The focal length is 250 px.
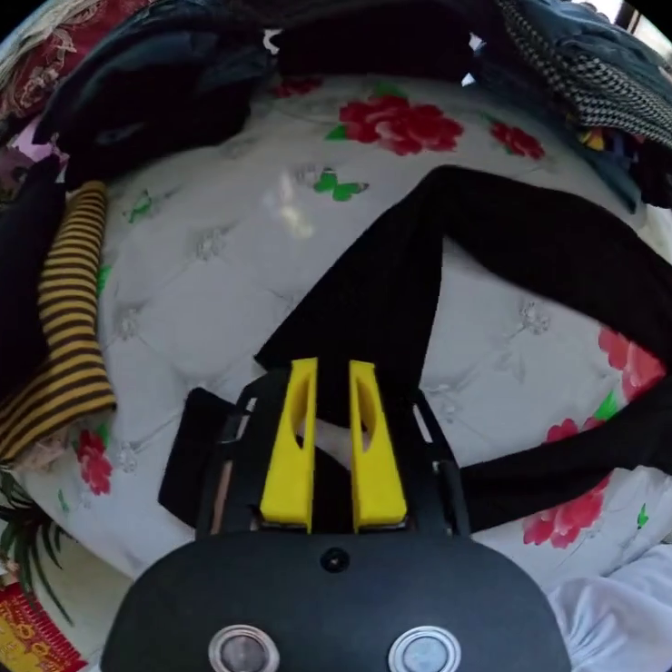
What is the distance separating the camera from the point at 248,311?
7.30 inches

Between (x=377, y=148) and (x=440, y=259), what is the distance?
5.28 inches

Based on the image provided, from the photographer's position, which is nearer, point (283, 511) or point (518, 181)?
point (283, 511)

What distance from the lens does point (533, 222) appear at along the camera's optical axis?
18.7cm

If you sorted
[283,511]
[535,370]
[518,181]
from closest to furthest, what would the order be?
[283,511] → [535,370] → [518,181]

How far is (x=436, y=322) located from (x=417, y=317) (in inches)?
0.56

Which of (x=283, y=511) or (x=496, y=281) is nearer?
(x=283, y=511)

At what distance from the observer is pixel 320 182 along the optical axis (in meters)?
0.206

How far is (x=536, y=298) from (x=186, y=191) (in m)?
0.343

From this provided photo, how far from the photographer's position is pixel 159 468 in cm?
16.6

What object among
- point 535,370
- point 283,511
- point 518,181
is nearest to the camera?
point 283,511

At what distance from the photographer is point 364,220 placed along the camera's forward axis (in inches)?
7.61

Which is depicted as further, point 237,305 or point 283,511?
point 237,305

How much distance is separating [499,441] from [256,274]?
0.719 ft

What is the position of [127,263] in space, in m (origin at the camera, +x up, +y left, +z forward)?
(0.080, 0.215, 0.208)

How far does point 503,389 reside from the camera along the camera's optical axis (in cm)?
15.7

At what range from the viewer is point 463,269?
0.584ft

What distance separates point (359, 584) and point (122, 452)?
0.825ft

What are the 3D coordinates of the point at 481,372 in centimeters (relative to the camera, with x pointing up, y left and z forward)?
(-2.4, -10.3, 16.1)

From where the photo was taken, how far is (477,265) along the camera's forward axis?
17.8cm

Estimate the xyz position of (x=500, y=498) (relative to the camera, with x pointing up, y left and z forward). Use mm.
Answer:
(-107, -112, 127)

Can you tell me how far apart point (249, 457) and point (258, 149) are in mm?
285

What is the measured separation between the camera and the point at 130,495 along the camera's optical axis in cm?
16.2
